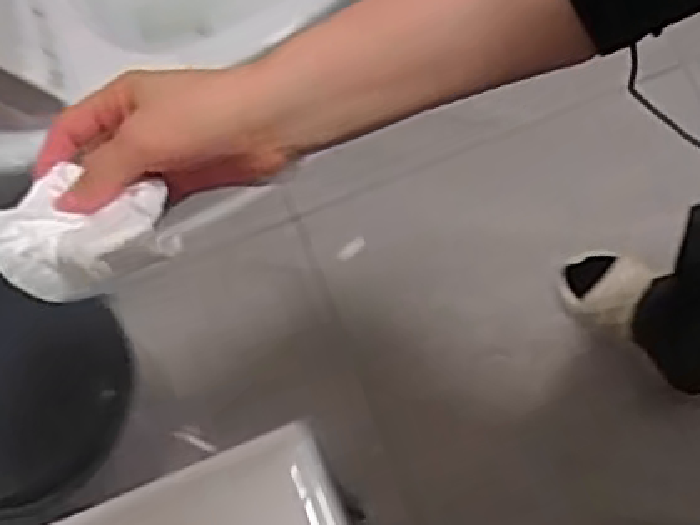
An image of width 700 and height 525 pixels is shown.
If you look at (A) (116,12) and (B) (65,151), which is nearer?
(B) (65,151)

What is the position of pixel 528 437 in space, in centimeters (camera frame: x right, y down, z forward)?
(22.7, 22.2, 123.5)

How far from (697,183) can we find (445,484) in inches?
20.93

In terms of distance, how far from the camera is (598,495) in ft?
3.990

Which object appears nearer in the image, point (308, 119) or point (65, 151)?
point (308, 119)

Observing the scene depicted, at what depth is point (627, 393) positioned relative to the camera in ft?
3.996

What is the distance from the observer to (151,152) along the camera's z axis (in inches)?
18.67

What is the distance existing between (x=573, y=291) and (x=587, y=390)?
0.421 feet

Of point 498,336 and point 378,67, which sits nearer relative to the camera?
point 378,67

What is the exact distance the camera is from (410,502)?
1.247m

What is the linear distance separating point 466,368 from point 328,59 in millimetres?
891

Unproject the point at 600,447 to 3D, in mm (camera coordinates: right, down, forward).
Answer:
(316, 232, 1221)

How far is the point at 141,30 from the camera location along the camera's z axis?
46.06 inches

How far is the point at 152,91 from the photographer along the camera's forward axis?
48.4cm

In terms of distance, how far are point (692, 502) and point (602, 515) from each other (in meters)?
0.111

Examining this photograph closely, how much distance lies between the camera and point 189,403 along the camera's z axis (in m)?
1.254

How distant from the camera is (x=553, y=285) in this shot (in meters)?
1.318

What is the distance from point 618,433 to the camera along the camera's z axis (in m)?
1.219

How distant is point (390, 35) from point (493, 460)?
0.877 meters

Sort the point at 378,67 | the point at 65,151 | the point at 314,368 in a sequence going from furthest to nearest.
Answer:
the point at 314,368 → the point at 65,151 → the point at 378,67

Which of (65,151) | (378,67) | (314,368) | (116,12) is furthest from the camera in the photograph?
(314,368)

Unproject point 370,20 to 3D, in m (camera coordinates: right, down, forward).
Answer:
(0.010, -0.114, 0.457)

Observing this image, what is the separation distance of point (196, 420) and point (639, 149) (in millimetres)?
677
